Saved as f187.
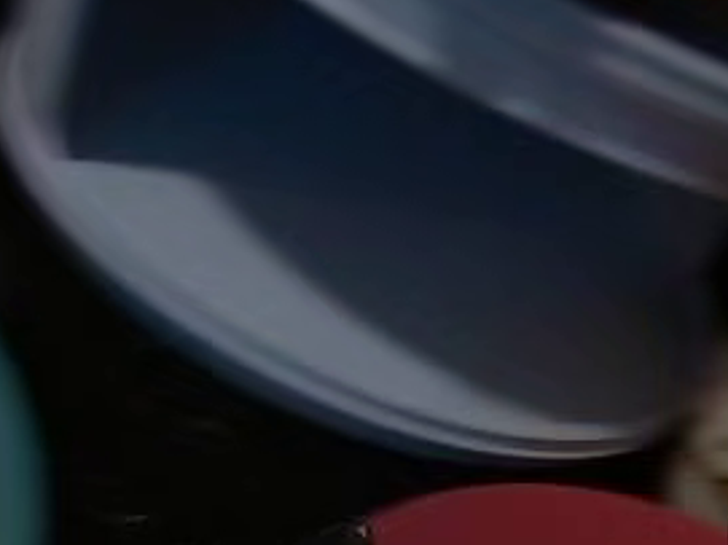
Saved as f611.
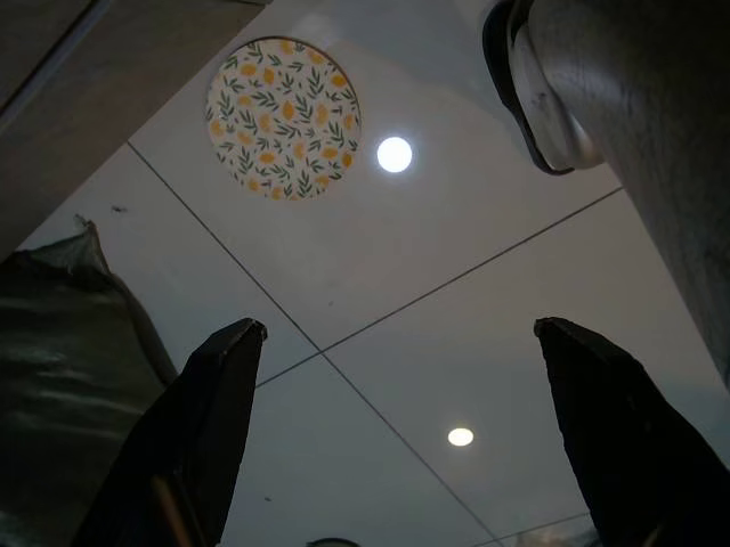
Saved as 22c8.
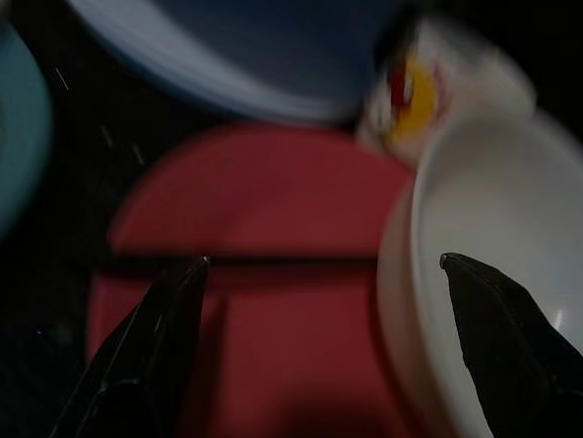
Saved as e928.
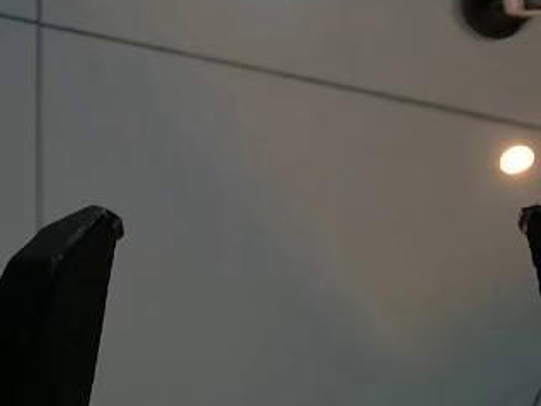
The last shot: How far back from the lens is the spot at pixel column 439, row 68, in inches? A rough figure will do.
25 in
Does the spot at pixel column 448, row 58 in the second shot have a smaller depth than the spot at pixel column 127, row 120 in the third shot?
No
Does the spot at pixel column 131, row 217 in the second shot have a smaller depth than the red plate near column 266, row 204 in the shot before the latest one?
No
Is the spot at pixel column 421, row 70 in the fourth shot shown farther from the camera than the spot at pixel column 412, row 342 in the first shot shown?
Yes
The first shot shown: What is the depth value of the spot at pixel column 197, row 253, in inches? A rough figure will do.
11 in
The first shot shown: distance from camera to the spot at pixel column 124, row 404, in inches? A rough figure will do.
10 in
